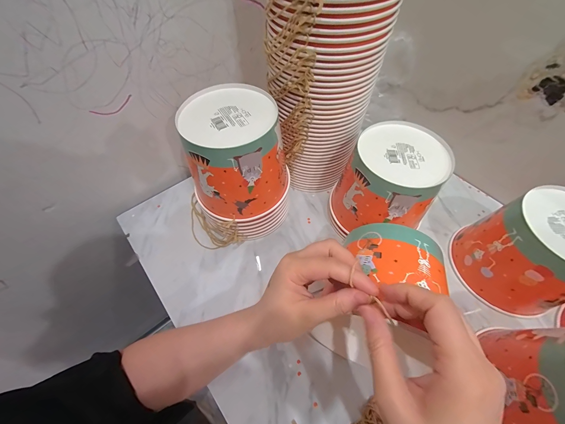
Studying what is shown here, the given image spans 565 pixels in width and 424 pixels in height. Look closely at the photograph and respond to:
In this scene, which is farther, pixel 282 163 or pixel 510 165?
pixel 510 165

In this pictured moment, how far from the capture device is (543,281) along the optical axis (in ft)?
1.023

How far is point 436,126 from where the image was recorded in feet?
1.650

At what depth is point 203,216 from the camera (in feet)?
1.551

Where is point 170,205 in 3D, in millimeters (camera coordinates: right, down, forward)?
(-222, -13, 488)

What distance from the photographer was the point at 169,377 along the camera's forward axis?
0.286 metres

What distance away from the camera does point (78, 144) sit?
0.368m

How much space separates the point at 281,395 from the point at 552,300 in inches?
15.02

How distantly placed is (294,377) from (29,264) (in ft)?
1.648

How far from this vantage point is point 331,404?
1.054 ft

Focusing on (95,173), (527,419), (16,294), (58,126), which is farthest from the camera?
(16,294)

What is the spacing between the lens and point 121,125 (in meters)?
0.388

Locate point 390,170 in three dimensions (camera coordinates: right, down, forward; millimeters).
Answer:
(146, -57, 336)

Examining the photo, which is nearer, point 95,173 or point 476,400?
point 476,400

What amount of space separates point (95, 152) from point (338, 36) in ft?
1.279

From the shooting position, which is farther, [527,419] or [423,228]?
[423,228]

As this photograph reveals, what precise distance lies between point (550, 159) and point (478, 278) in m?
0.226

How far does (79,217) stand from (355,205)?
1.589 ft

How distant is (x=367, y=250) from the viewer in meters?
0.297

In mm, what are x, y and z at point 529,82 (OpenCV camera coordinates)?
(369, -193, 369)

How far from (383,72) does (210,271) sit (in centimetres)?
50.6

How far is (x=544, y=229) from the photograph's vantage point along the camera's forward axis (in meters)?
0.311

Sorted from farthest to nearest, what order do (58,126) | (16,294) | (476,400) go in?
1. (16,294)
2. (58,126)
3. (476,400)
